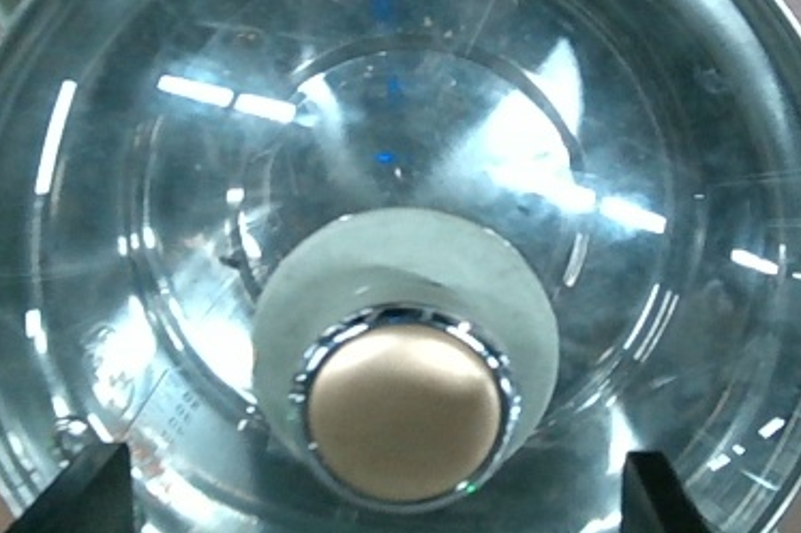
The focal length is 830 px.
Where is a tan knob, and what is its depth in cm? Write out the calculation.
Position in the image: (399, 403)
Opposite edges: (334, 474), (473, 349)
Span in pixels = sqrt((473 - 334)^2 + (474 - 349)^2) = 187 px
Real span: about 3.5 cm
Distance = focal length * real span / span in pixels = 830 * 3.5 / 187 = 15.5 cm
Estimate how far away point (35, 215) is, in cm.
21.9
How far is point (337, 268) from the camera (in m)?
0.17
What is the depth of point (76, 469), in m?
0.14
